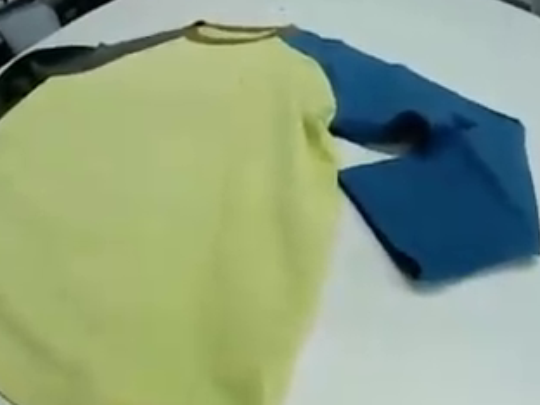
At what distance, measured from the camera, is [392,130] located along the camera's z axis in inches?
9.34

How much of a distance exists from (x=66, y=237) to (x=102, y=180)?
5.0 cm

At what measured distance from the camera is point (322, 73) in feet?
1.00

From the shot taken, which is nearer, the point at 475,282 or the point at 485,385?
the point at 485,385

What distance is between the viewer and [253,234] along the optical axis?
18.4cm

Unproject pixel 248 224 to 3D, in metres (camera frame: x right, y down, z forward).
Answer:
(-0.011, 0.011, 0.189)

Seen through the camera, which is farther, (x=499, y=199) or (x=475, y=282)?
(x=499, y=199)

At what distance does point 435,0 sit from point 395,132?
0.57 metres

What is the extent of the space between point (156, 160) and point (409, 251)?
0.17m

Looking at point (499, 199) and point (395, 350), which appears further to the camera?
point (499, 199)

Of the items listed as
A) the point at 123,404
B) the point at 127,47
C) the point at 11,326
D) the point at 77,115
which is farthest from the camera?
the point at 127,47

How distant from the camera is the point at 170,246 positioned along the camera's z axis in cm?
18.1

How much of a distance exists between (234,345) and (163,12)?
0.58 m

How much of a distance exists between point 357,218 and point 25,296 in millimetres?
186

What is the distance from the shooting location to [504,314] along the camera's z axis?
5.81 inches

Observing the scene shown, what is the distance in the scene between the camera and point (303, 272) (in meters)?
0.17

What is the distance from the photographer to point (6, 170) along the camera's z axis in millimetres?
249

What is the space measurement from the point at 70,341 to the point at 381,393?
0.14 metres

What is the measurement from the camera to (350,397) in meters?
0.13

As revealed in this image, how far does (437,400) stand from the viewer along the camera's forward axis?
0.401 ft

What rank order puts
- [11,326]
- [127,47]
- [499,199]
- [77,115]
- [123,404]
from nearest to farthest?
[123,404] → [11,326] → [499,199] → [77,115] → [127,47]

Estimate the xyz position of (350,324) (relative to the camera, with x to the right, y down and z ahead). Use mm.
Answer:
(36, 51, 149)

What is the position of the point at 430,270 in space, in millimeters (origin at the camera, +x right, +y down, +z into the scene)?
(77, 29, 159)
